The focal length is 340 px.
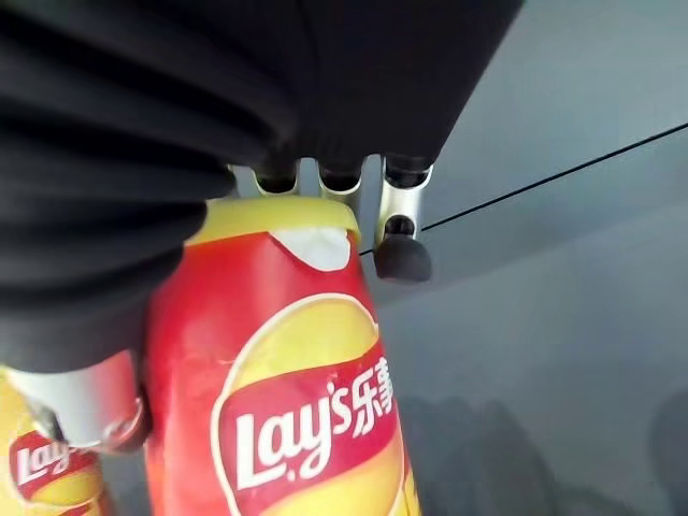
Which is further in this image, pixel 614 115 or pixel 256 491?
pixel 614 115

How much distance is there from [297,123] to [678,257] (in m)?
0.232

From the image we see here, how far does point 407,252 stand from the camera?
0.395 feet

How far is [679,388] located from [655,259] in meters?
0.074

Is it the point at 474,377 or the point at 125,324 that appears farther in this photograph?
the point at 474,377

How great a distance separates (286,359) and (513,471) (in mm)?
227

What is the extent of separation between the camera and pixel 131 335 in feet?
0.216

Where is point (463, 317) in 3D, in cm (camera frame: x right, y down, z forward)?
(9.1, 2.8, 22.7)

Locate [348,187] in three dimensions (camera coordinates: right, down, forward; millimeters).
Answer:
(8, -32, 122)

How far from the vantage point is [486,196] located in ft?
0.714

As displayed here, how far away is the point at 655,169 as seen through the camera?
0.185 m

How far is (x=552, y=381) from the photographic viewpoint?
0.210 meters

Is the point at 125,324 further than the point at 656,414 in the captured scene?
No

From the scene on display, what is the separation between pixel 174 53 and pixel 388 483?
0.089 m

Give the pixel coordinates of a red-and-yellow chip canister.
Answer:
[291,398]

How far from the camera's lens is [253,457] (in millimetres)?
66

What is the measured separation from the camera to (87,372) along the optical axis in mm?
61

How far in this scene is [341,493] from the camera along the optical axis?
0.228 ft
